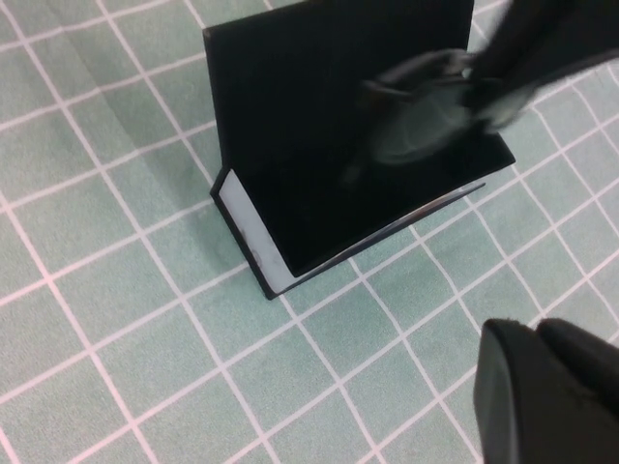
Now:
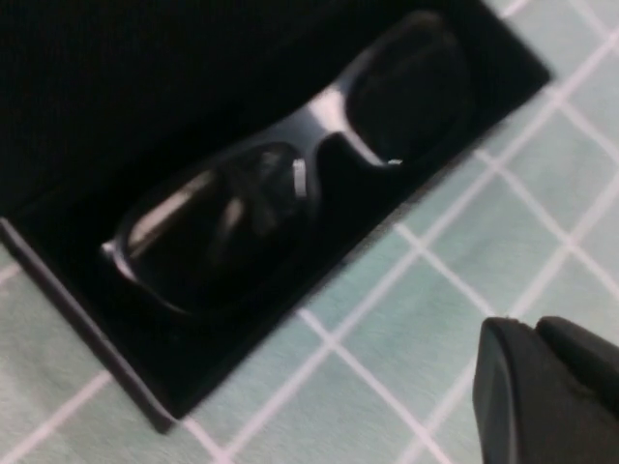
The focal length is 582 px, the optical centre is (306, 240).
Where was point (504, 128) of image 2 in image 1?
[482, 186]
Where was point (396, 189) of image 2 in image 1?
[413, 199]
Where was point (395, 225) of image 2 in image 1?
[408, 226]
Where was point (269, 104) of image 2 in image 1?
[356, 144]
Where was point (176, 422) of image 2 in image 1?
[276, 296]
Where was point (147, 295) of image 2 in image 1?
[286, 219]
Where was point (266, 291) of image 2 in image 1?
[340, 232]
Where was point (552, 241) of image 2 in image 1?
[497, 256]
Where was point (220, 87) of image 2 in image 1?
[334, 130]
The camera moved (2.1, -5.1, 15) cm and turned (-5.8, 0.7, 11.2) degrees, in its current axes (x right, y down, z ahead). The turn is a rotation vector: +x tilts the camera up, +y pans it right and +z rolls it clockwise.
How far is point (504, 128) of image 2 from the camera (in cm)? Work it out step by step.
Same point in image 1: (482, 186)
Lens distortion: small
With the camera's turn undone = (482, 186) rotated by (5.8, -0.7, -11.2) degrees = (458, 93)
Parallax in x = 458 - 504 = -46 px
Pixels from centre = 458 - 306 = 152 px
Depth = (focal length · move right - pixels from centre · move ahead) / parallax = (582 · 2.1 - 152 · 15) / (-46) = (1222.2 - 2280) / (-46) = -1057.8 / (-46) = 23.0 cm
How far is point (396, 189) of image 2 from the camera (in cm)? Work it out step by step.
Same point in image 1: (413, 199)
Lens distortion: small
With the camera's turn undone = (413, 199) rotated by (5.8, -0.7, -11.2) degrees = (391, 120)
Parallax in y = 120 - 189 = -69 px
Pixels from centre = 120 - 240 = -120 px
Depth = (focal length · move down - pixels from centre · move ahead) / parallax = (582 · (-5.1) - (-120) · 15) / (-69) = (-2968.2 - (-1800)) / (-69) = -1168.2 / (-69) = 16.9 cm
